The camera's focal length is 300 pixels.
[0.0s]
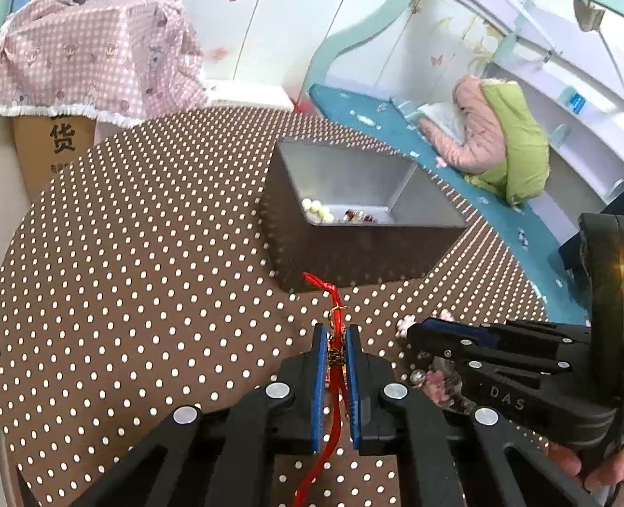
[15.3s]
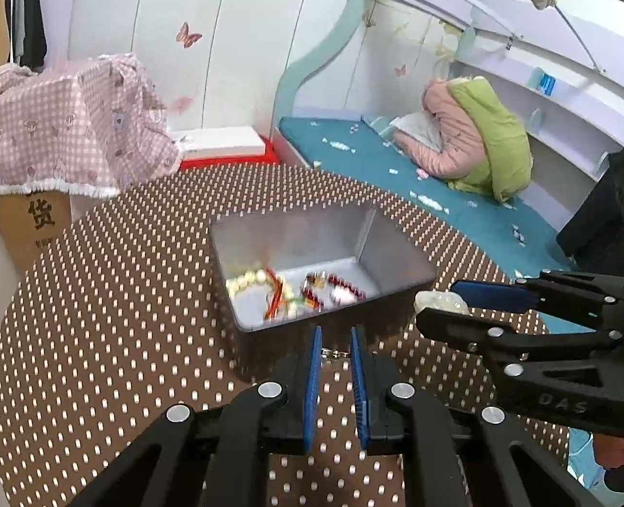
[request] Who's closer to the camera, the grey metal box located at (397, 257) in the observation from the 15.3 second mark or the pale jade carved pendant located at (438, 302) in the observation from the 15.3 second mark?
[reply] Between the grey metal box located at (397, 257) in the observation from the 15.3 second mark and the pale jade carved pendant located at (438, 302) in the observation from the 15.3 second mark, the lens is nearest to the pale jade carved pendant.
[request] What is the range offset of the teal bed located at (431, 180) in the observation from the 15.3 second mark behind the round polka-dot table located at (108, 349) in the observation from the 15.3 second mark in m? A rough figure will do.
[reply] The teal bed located at (431, 180) in the observation from the 15.3 second mark is more remote from the camera than the round polka-dot table located at (108, 349) in the observation from the 15.3 second mark by 1.06 m.
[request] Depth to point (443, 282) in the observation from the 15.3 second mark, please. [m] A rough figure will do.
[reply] Measured from the camera, point (443, 282) in the observation from the 15.3 second mark is 0.29 m away.
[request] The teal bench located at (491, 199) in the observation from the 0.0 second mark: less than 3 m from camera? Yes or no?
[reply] Yes.
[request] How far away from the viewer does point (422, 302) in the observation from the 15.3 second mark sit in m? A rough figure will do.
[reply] Measured from the camera, point (422, 302) in the observation from the 15.3 second mark is 0.16 m away.
